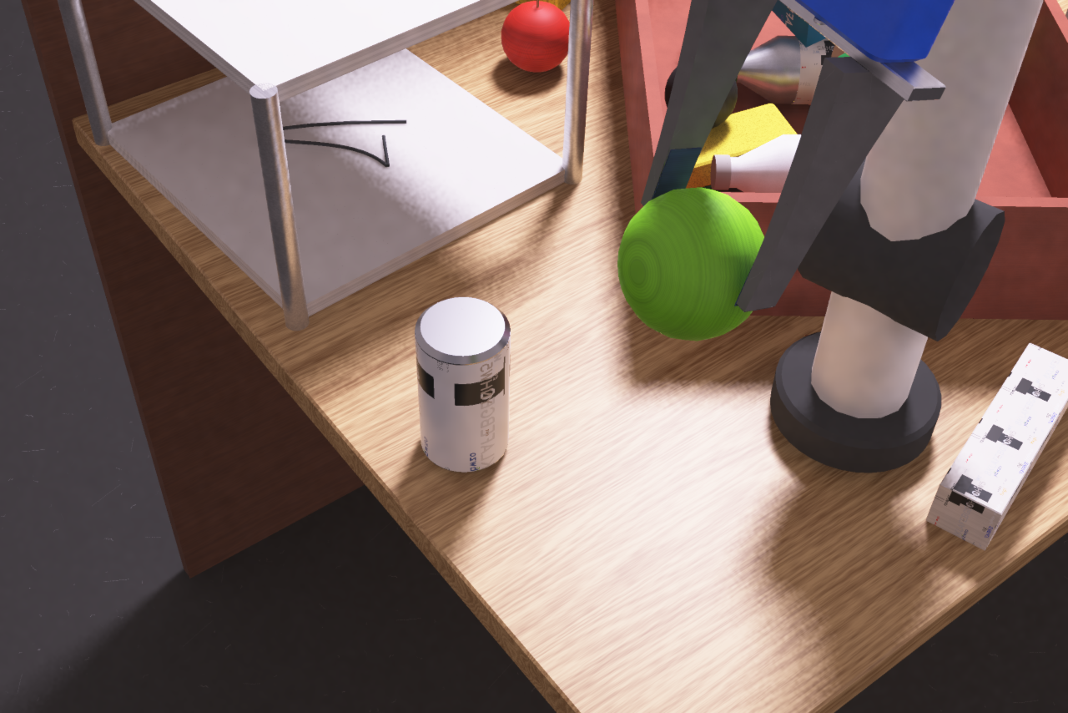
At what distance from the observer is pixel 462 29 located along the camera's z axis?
1381mm

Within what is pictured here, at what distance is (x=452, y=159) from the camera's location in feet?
3.925

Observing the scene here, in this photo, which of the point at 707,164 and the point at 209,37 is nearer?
the point at 209,37

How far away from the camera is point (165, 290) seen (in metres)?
1.451

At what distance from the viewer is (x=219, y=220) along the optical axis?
1.126 m

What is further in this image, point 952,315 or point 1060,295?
point 1060,295

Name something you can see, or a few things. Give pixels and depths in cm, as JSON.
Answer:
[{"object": "can", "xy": [463, 383], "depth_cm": 88.0}]

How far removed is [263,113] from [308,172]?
10.83 inches

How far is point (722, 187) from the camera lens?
43.79 inches

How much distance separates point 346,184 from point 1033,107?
2.163 ft

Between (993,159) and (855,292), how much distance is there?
0.453 metres

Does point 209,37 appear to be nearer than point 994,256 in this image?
Yes

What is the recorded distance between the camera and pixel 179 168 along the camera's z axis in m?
1.176

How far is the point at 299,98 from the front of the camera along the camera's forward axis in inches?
49.53

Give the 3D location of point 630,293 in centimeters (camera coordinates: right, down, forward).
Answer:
(4.2, -2.8, 56.9)

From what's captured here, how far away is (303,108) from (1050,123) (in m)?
0.705

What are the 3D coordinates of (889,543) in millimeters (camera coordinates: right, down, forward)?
(253, 132, 917)

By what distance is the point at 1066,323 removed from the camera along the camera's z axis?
1.082 meters
